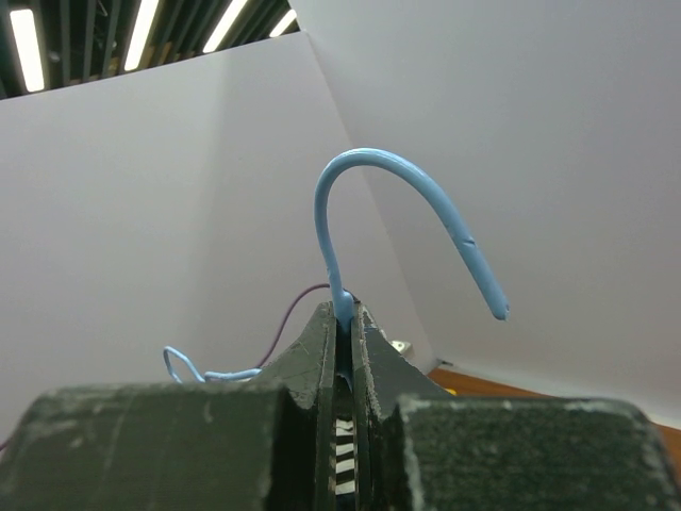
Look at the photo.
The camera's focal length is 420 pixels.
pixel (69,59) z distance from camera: 120 in
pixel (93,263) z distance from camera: 29 in
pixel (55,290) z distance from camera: 28 in
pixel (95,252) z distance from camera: 29 in
